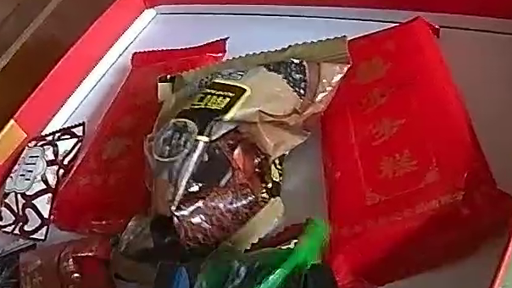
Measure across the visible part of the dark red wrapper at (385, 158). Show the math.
True size: about 5.4 cm
Opposite edges: (325, 186), (469, 120)
Apparent size = sqrt((469 - 325)^2 + (186 - 120)^2) = 158 px
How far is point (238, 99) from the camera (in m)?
0.162
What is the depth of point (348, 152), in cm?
17.6
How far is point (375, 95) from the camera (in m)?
0.184
